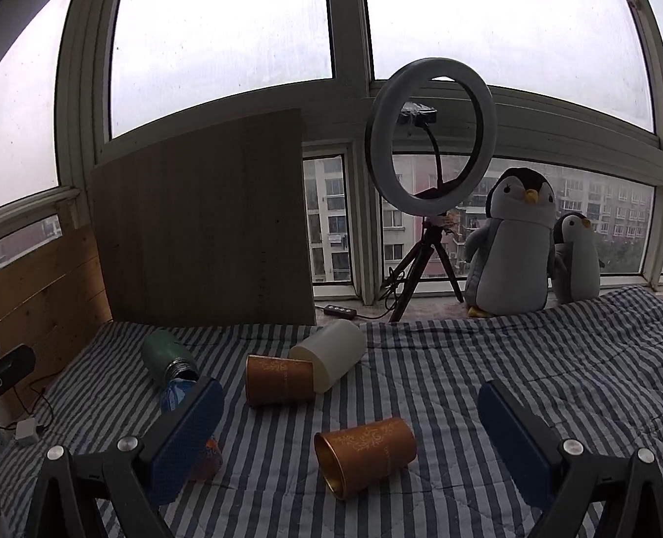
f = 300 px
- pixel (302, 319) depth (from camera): 0.57 metres.
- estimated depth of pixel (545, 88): 0.47 metres.
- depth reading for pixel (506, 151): 0.50 metres.
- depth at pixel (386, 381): 0.40 metres.
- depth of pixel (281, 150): 0.51 metres.
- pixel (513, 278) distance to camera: 0.50 metres.
